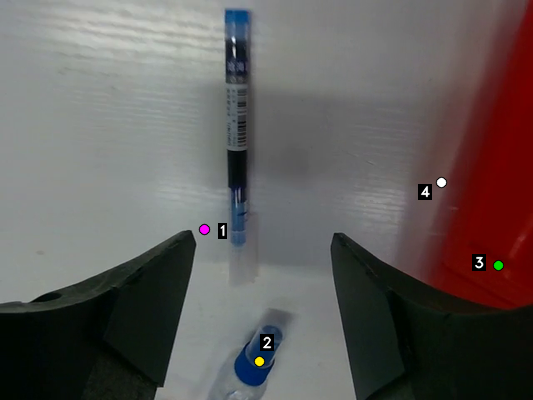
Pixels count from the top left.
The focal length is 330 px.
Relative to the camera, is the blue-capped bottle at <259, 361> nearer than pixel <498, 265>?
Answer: no
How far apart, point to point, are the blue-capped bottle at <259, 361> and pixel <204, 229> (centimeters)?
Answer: 9.0
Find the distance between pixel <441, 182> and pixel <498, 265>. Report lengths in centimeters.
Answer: 4.8
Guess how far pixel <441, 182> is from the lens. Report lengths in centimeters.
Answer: 16.8
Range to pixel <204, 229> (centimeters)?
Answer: 18.2
